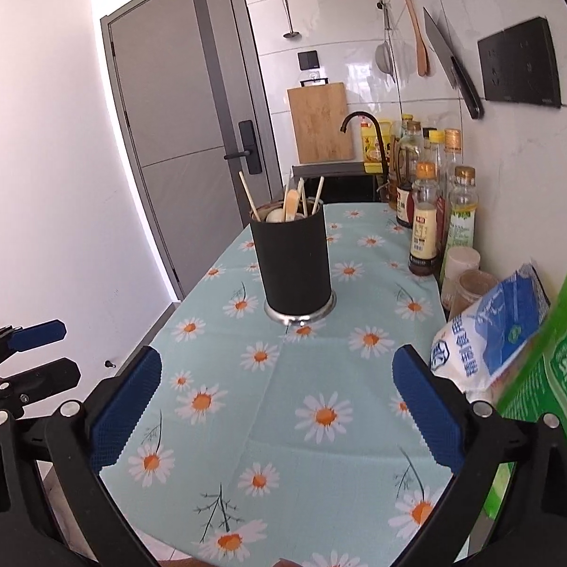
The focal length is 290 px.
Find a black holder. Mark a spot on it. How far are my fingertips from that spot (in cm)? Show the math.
Where the fingertips would meet: pixel (277, 349), depth ≈ 12.9 cm
Black holder: pixel (292, 251), depth ≈ 37.9 cm
Ahead = object depth - fingertip depth = 37.9 - 12.9 = 25.0 cm
Right of the fingertips ≈ 2.2 cm
Down from the fingertips ≈ -6.0 cm
Total distance = √(ahead² + right² + down²) = √(25.0² + 2.2² + (-6.0)²) = 25.8 cm
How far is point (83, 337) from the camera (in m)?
1.29
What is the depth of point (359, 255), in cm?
57.4
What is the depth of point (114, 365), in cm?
149.0
